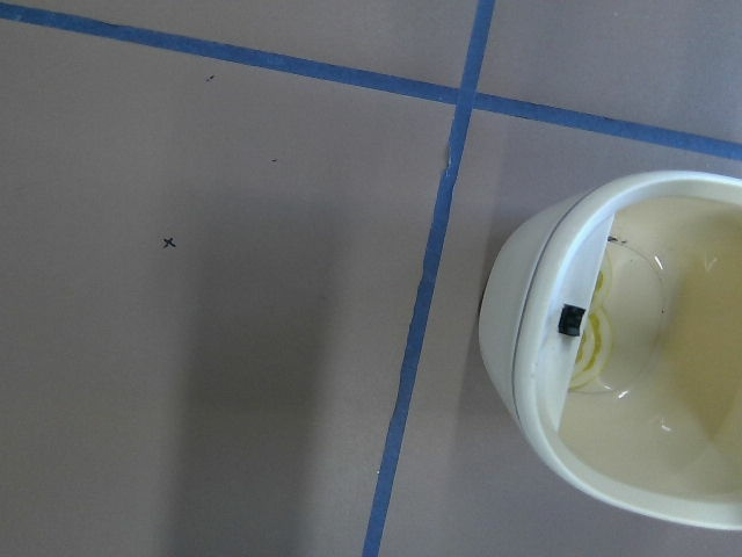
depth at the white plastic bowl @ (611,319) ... 33.5 centimetres
